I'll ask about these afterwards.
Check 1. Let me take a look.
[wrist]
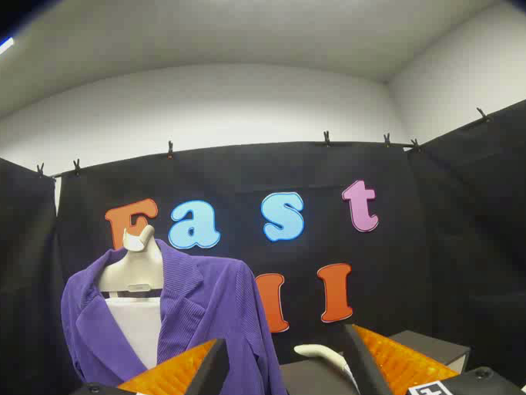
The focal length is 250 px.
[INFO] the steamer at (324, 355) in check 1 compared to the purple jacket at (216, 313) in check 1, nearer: The purple jacket
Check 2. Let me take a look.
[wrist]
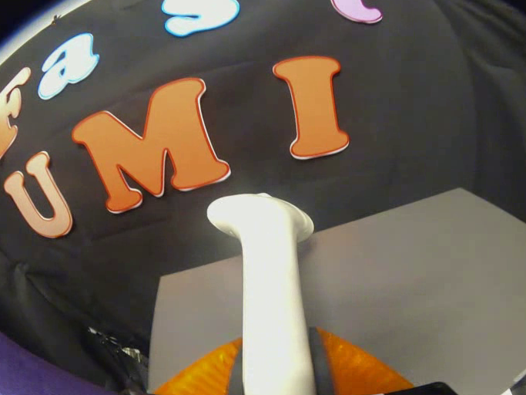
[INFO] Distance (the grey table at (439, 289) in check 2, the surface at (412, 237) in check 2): 4.6 inches
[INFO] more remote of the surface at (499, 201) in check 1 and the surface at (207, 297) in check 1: The surface at (499, 201) in check 1
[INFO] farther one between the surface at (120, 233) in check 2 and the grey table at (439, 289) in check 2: The surface at (120, 233) in check 2
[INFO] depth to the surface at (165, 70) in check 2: 23.4 inches
